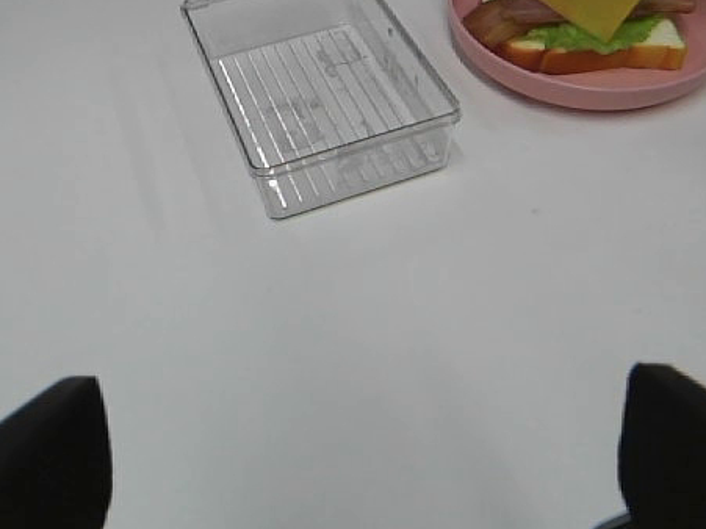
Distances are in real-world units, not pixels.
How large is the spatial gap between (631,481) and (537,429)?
0.898ft

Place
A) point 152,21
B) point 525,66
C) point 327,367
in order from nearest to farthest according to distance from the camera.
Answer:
point 327,367 → point 525,66 → point 152,21

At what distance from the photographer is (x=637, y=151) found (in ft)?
1.637

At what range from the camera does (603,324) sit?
16.51 inches

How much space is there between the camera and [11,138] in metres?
0.529

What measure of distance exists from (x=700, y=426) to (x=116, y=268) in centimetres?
40.4

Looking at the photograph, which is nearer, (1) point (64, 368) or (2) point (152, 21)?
(1) point (64, 368)

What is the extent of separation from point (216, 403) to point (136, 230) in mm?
133

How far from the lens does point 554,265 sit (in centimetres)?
44.5

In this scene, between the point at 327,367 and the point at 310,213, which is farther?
the point at 310,213

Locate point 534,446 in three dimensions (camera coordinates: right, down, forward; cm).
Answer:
(8.8, 8.8, 37.9)

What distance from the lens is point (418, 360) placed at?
411 mm

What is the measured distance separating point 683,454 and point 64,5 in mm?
638

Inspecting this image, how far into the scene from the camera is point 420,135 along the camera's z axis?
18.05 inches

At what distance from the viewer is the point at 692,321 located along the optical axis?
418 millimetres

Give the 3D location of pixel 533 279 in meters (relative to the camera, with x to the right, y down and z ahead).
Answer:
(0.103, 0.008, 0.440)

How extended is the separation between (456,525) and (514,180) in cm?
22.1

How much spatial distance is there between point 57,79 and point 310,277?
0.886 feet

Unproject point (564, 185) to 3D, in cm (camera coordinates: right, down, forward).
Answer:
(13.3, -5.0, 48.3)

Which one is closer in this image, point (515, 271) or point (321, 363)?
point (321, 363)

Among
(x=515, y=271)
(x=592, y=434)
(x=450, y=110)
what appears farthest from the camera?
(x=450, y=110)

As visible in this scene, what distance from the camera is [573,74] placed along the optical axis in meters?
0.539

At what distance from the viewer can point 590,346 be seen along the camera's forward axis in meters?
0.412
